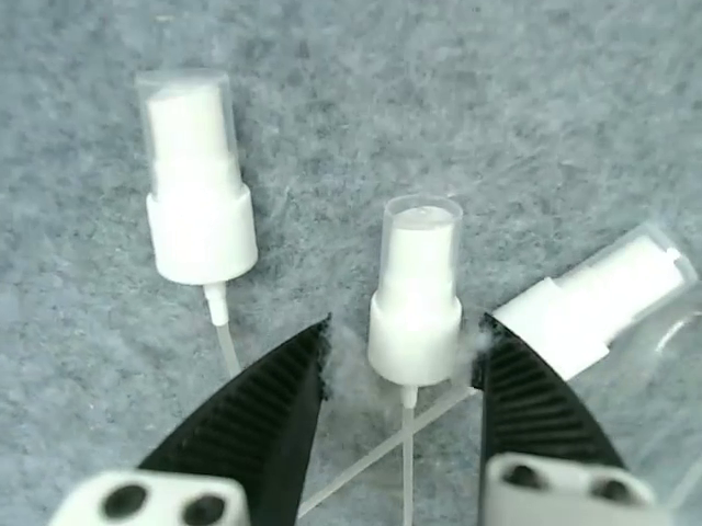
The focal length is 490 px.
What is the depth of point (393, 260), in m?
0.125
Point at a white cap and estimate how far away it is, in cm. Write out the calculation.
Location: (568, 317)
Edges: (577, 266), (620, 332)
Span in pixels = sqrt((620 - 577)^2 + (332 - 266)^2) = 79 px
Real span ≈ 2.0 cm
Distance from the camera = focal length * real span / span in pixels = 490 * 2.0 / 79 = 12.4 cm
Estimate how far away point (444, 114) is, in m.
0.121
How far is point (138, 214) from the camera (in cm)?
13.6
